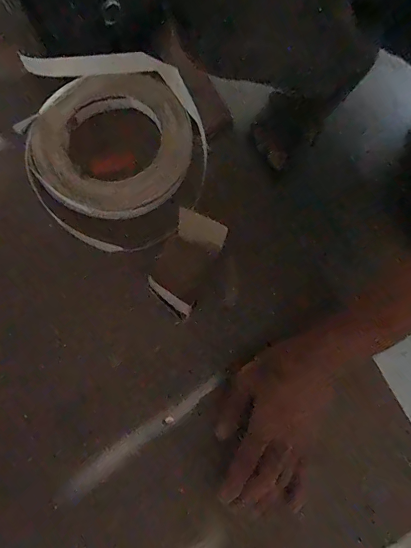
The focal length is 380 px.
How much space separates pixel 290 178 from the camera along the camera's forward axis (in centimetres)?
41.3

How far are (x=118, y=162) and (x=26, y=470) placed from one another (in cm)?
32.7

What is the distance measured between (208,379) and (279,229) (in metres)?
0.17

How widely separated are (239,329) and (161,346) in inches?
3.30

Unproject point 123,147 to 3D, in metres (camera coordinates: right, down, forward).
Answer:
(-0.093, -0.144, 0.433)

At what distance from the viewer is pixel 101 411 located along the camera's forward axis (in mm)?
385

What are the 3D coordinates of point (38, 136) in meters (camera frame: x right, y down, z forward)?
(-0.187, -0.155, 0.428)

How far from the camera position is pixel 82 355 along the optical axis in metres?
0.40

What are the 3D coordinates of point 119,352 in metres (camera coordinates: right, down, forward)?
(-0.090, 0.083, 0.400)

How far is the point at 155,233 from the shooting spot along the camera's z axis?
0.42 meters

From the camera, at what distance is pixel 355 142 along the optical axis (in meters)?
0.39

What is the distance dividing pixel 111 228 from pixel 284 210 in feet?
0.62

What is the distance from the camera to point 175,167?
0.42 m

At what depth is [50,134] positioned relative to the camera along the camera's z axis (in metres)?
0.43

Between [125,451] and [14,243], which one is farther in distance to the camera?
[14,243]

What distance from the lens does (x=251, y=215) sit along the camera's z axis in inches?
16.40

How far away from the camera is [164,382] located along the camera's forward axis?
387 mm

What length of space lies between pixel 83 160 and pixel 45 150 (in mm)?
44

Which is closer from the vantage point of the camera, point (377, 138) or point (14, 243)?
point (377, 138)

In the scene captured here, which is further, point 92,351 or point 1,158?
point 1,158

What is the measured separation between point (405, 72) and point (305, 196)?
5.90 inches
